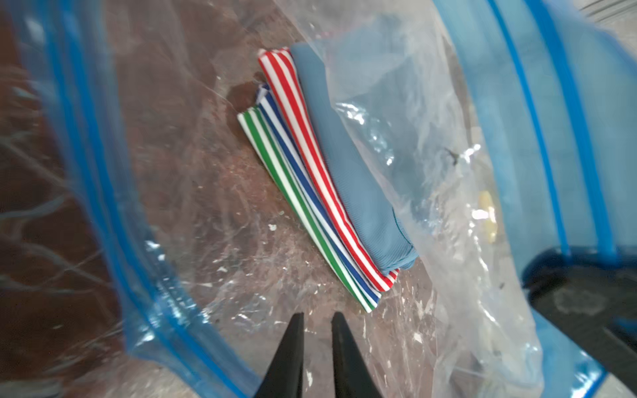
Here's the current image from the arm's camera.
**Question:** which direction should the robot hand go, and how much, to face the striped cloth at pixel (x=255, y=127) straight on
In millimetres, please. Positive means left and down.
**Answer:** +42, -59

**Question:** Which way should you move, and how far in each direction, so you point directly at the striped garment at pixel (x=266, y=102)? In millimetres, please. Count left and down as positive.
**Answer:** +35, -73

**Question:** In this picture, the blue garment at pixel (x=390, y=249) is left of the gripper or right?
**Answer:** right

**Question:** Is the striped garment at pixel (x=266, y=102) beyond where the jaws end up after a 200 millimeters advance along their pointing direction? True or false?
**Answer:** False

